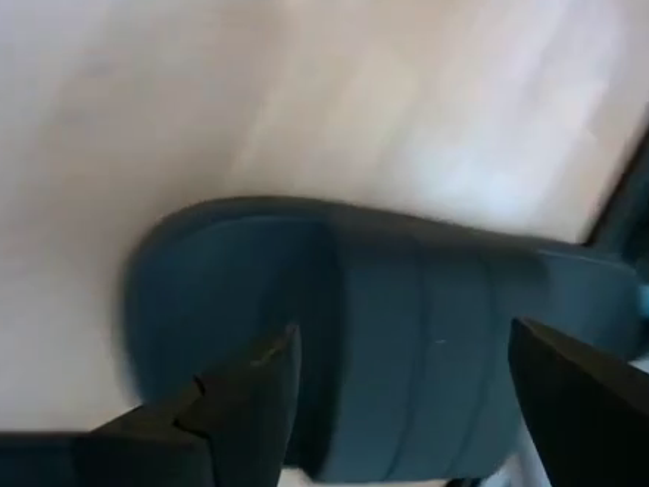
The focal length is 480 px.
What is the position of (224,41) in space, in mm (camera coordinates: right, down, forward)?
(-29, -59, 143)

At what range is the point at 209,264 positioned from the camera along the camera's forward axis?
0.460 feet

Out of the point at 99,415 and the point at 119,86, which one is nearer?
the point at 119,86

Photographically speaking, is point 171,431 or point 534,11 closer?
point 171,431

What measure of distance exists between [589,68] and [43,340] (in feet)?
0.84

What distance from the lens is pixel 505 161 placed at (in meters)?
0.22

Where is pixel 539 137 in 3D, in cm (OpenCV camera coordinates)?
(10.4, -5.1, 22.5)

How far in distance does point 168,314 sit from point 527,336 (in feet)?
0.32

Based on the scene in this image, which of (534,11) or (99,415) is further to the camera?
(534,11)

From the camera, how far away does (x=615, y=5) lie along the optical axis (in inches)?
8.92

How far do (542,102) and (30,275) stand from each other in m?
0.22

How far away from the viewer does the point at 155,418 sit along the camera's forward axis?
0.208 feet

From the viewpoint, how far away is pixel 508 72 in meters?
0.20

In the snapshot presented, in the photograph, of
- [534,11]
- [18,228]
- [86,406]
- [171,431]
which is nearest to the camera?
[171,431]

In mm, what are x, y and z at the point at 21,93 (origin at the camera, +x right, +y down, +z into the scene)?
(-76, -38, 123)

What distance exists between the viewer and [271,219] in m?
0.14

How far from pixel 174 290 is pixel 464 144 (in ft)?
0.43

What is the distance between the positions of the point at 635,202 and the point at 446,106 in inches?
5.84

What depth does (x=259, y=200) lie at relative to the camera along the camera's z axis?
0.503 feet

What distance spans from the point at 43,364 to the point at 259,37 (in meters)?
0.12

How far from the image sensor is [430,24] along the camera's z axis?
0.577 feet

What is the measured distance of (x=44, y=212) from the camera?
0.13 meters

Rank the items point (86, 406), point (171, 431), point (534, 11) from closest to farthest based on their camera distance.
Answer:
1. point (171, 431)
2. point (86, 406)
3. point (534, 11)
